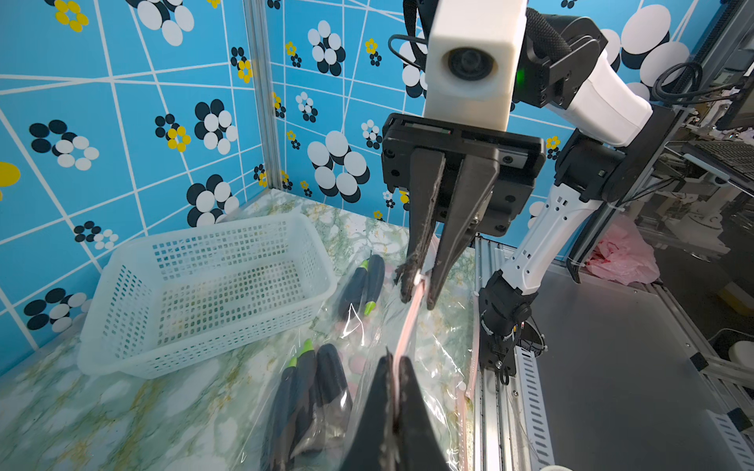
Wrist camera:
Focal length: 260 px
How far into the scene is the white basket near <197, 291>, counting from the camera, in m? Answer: ~0.565 metres
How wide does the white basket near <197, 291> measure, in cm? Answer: ~25.5 centimetres
